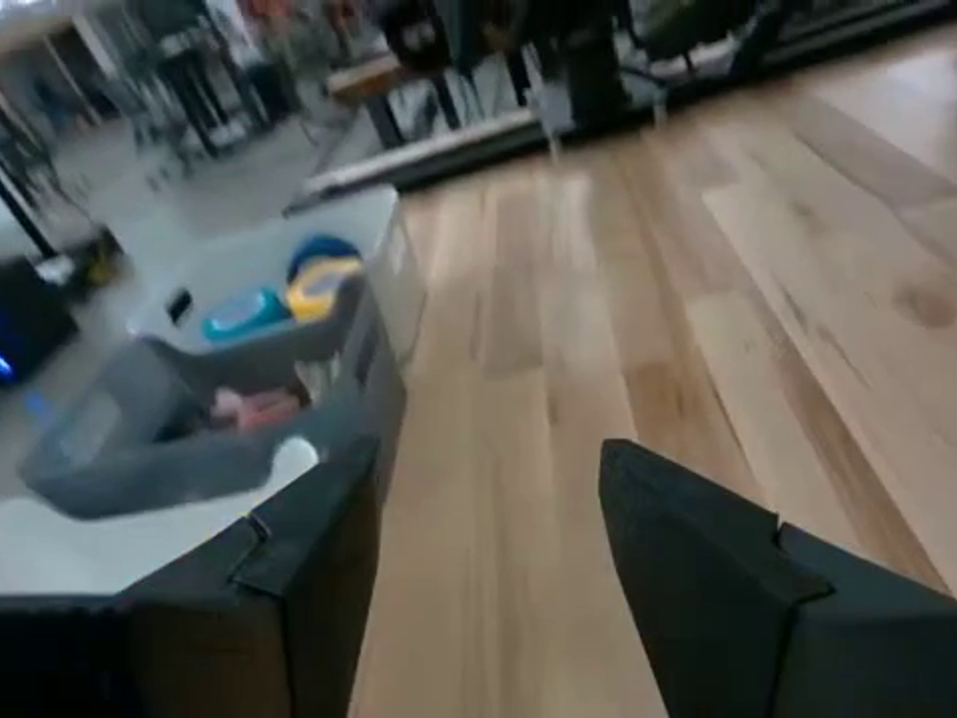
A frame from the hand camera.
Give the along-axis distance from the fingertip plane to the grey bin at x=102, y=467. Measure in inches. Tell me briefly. Estimated 7.2 inches.
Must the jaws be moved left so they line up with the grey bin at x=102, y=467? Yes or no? yes
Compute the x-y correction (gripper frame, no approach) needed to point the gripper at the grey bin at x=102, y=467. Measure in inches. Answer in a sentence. Go 7.1 inches left and 4.0 inches down.
